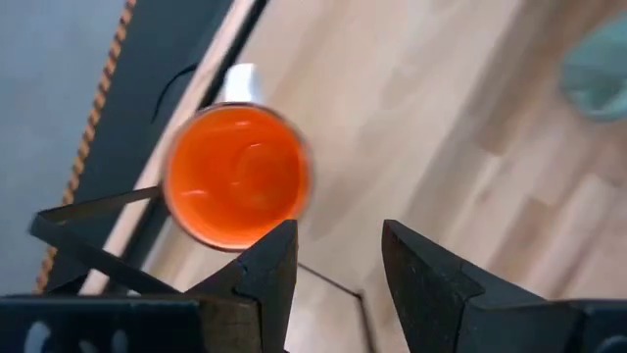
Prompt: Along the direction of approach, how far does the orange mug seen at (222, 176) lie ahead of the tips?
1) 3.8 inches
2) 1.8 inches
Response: 1)

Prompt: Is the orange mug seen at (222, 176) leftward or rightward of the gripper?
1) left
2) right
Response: 1)

